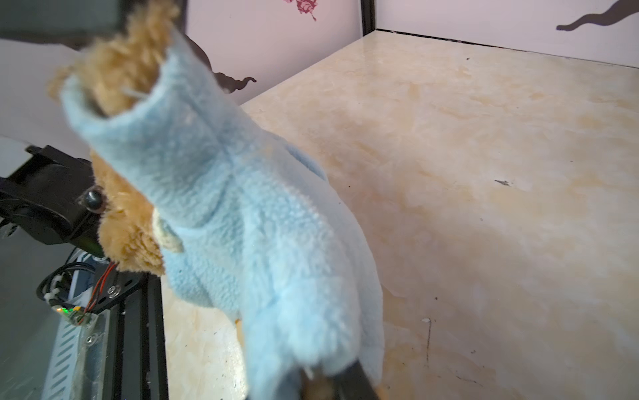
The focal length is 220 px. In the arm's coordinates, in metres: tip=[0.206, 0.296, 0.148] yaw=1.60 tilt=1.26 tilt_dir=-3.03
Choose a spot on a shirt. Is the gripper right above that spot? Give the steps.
Shirt: at (242, 225)
Spot straight below the gripper: (307, 317)
Offset right in the image ≈ -0.004 m
Offset up in the image ≈ 0.004 m
Image right, in the arm's axes = (cos(yaw), sin(yaw)) = (cos(1.60), sin(1.60)) = (-0.029, 1.000)
Image up, in the arm's axes = (-sin(yaw), cos(yaw)) = (-1.000, -0.029)
Move = offset right × image right + offset up × image up = -0.004 × (-0.029, 1.000) + 0.004 × (-1.000, -0.029) = (-0.004, -0.004) m
Goal = tip + move = (0.206, 0.296) + (-0.004, -0.004) = (0.202, 0.292) m
Distance to move = √((-0.004)² + (-0.004)²) = 0.006 m
Lined up (within 0.02 m)? 0.006 < 0.02, so yes
